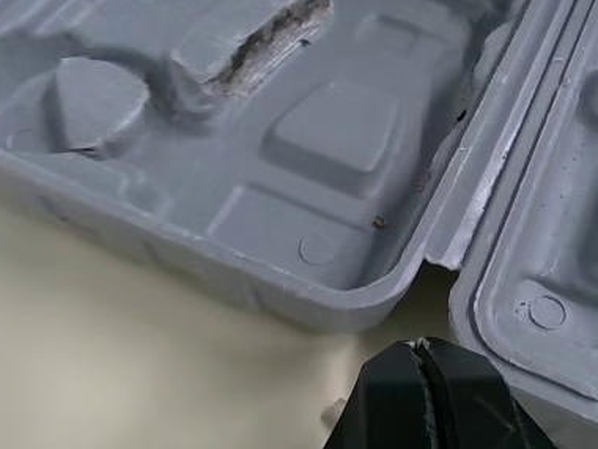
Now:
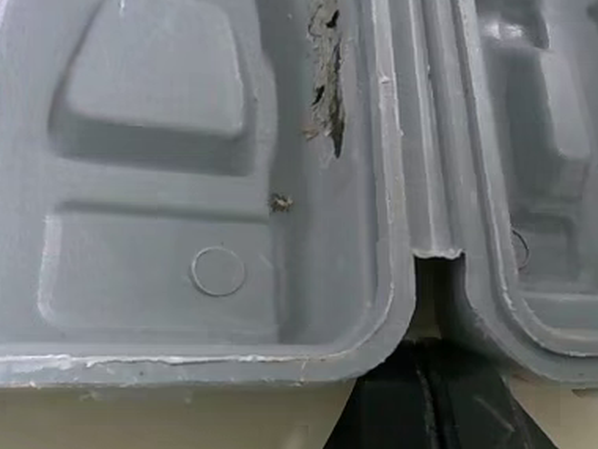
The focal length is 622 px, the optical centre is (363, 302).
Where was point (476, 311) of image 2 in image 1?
moved
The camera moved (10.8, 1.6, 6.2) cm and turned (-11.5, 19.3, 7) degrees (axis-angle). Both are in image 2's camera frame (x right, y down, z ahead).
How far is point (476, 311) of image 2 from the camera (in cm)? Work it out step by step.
Match in image 1: it moved, so can't triangulate
Estimated depth ≈ 8.3 cm
